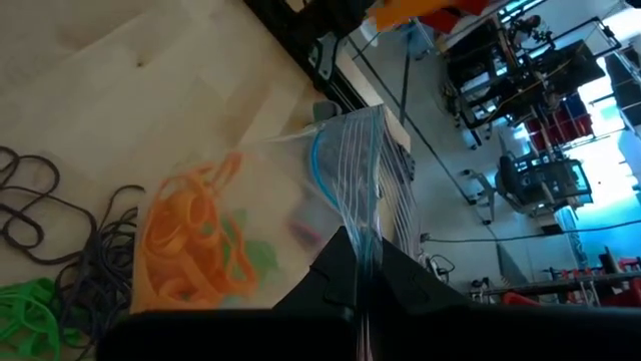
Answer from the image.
The z-distance from the camera to the spot at pixel [327, 284] is 6.5 cm.
A straight line from the spot at pixel [104, 304] to the spot at pixel [108, 208] would be 7.9 cm long.
Relative to the camera, the spot at pixel [596, 229] sits at a depth of 369.2 cm.
The distance of the spot at pixel [596, 229] from the spot at pixel [327, 284] is about 481.2 cm.
